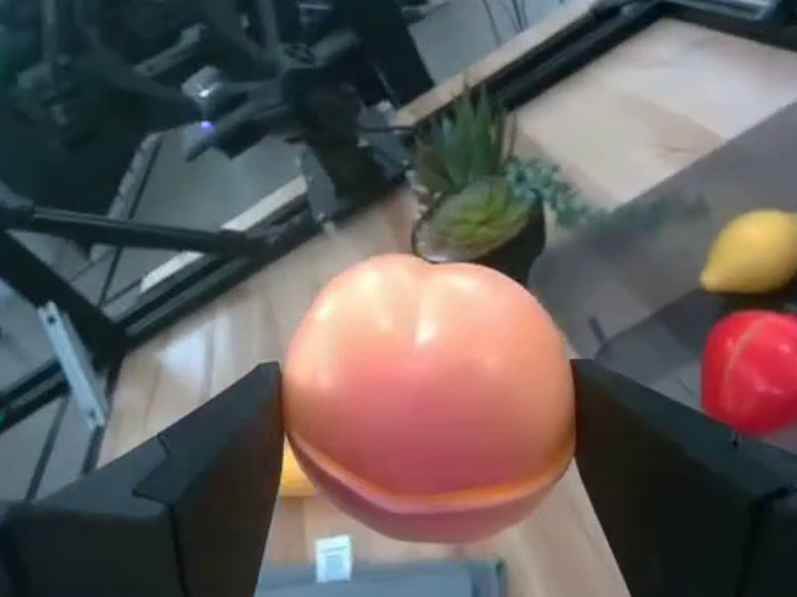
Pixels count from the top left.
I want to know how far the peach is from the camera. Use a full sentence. From the lens, the peach is about 0.085 m away.
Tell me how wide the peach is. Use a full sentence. The peach is approximately 0.048 m in width.
